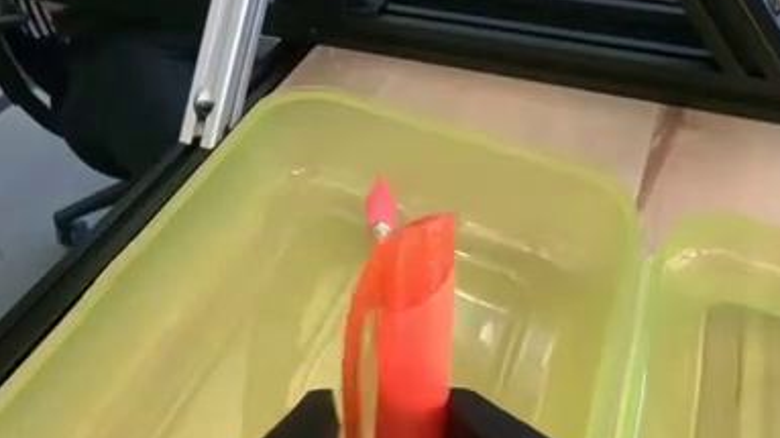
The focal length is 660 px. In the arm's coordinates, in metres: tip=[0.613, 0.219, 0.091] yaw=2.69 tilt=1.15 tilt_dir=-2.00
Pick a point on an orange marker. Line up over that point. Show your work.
Orange marker: pixel (404, 394)
Going straight down, the gripper lands at: (399, 413)
Error right in the image ≈ -0.001 m
Error up in the image ≈ -0.006 m (measured parallel to the ground, though from here the point appears above the landing spot)
Image right, in the arm's axes = (cos(yaw), sin(yaw)) = (cos(2.69), sin(2.69)) = (-0.900, 0.436)
Image up, in the arm's axes = (-sin(yaw), cos(yaw)) = (-0.436, -0.900)
Move = error right · image right + error up · image up = -0.001 · (-0.900, 0.436) + (-0.006) · (-0.436, -0.900) = (0.004, 0.005) m
New position = tip + move = (0.613, 0.219) + (0.004, 0.005) = (0.617, 0.224) m
Distance to move = √(0.004² + 0.005²) = 0.006 m
Lined up before the move (within 0.02 m)? 0.006 < 0.02, so yes
